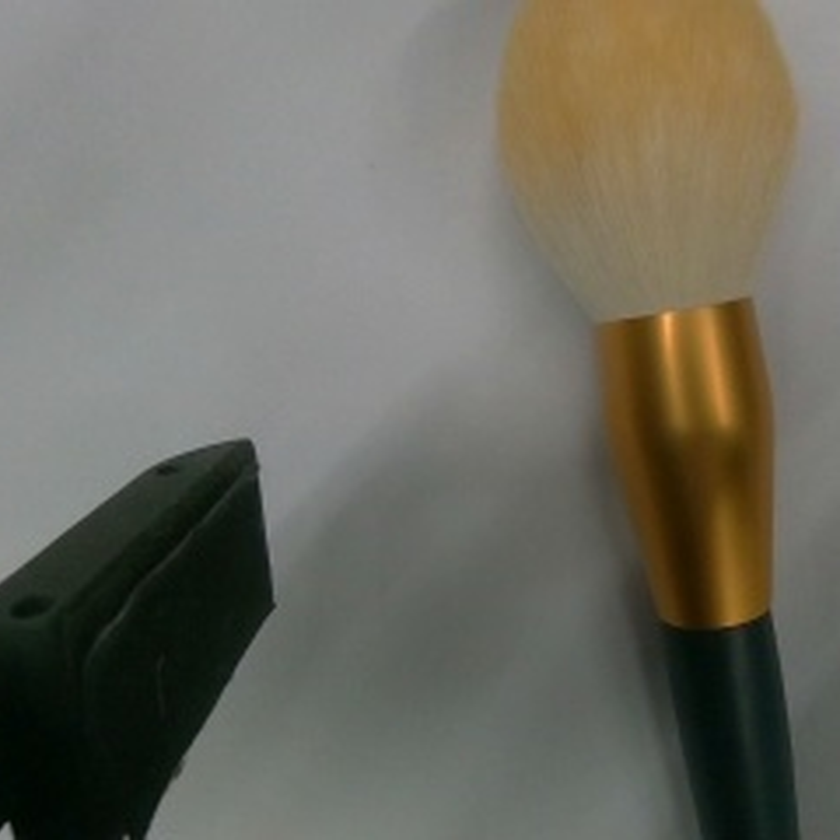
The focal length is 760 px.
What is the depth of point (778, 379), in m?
0.127
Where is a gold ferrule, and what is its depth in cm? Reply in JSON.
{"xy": [684, 383], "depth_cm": 9.9}
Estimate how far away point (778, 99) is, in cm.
9.3
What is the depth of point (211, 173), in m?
0.125
